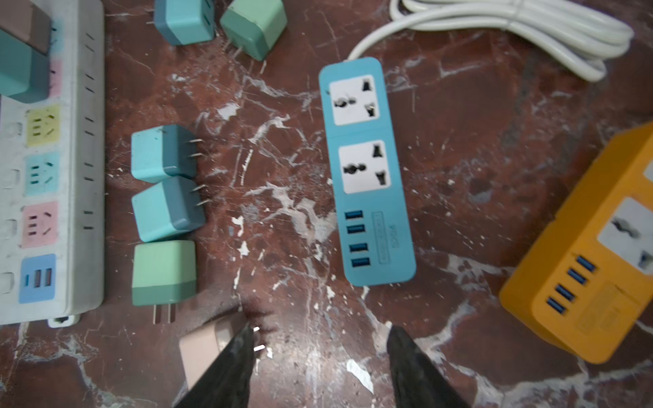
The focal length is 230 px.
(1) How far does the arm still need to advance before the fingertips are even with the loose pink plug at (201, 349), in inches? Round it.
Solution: 2 inches
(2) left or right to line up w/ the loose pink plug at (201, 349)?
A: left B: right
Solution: A
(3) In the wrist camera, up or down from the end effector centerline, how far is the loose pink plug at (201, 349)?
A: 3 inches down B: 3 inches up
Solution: A
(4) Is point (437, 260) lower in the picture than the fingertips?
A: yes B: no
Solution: B
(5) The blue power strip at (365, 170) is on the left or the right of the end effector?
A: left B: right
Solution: B
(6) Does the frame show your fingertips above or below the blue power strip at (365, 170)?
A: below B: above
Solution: A
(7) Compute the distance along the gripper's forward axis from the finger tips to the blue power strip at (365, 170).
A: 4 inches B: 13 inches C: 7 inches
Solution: A
